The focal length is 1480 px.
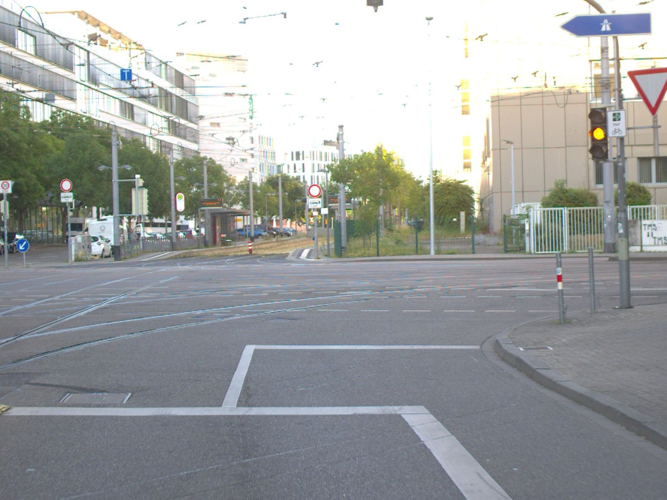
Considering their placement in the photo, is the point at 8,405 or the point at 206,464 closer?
the point at 206,464

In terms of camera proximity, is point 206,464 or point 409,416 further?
point 409,416

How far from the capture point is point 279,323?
74.6 feet

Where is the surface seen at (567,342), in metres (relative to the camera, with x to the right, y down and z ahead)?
(2.79, 1.10, 17.64)

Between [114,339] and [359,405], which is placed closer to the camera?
[359,405]

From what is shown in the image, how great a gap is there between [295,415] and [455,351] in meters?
6.28

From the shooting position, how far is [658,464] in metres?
9.59

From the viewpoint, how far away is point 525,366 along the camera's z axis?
1601 cm

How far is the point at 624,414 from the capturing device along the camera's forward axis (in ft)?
37.8

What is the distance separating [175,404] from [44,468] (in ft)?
11.2

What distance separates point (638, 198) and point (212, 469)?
59154mm

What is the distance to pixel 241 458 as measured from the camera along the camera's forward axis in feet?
32.6

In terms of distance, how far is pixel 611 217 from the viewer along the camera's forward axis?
67443 mm

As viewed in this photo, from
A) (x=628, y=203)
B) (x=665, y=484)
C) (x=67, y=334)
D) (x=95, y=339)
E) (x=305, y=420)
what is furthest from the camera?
(x=628, y=203)

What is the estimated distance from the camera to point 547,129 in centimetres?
7956

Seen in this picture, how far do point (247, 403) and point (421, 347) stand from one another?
602 centimetres

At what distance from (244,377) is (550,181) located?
2592 inches

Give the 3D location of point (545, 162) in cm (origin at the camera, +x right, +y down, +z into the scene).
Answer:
(1144, -471, 7955)

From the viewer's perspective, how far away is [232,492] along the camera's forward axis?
340 inches

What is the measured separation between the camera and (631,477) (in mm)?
9166

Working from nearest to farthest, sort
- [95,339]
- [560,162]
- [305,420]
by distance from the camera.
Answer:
1. [305,420]
2. [95,339]
3. [560,162]

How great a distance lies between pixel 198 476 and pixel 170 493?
0.46 meters

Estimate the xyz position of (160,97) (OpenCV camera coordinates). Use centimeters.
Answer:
(-522, -456, 4452)
